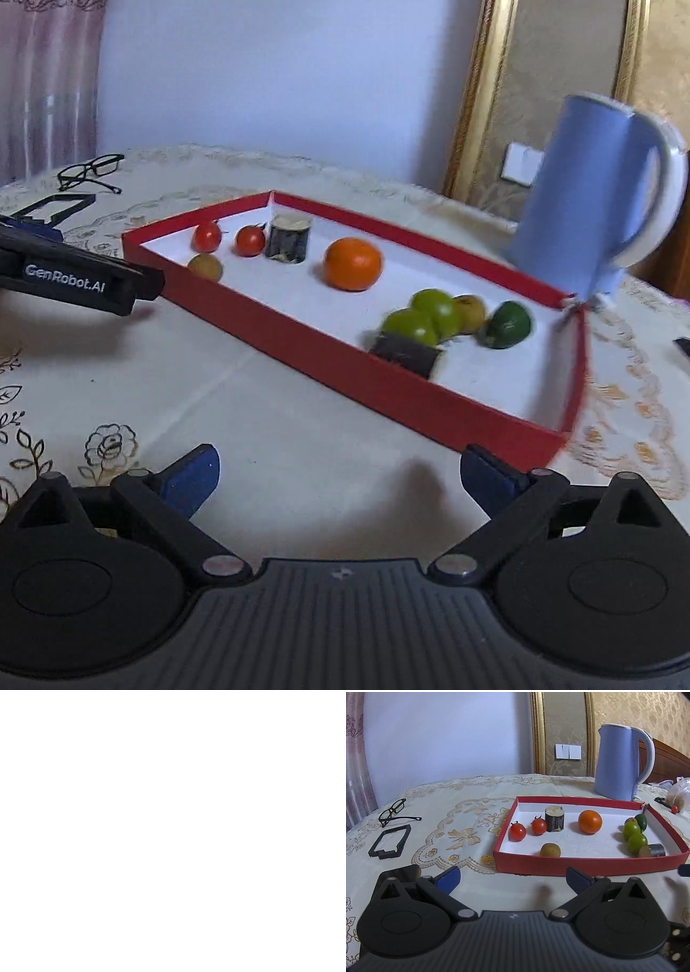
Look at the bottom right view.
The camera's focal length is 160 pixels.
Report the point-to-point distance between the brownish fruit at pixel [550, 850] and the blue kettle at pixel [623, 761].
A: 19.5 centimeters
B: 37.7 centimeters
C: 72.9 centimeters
B
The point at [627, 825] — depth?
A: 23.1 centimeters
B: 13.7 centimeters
A
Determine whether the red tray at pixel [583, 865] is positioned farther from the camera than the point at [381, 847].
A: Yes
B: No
B
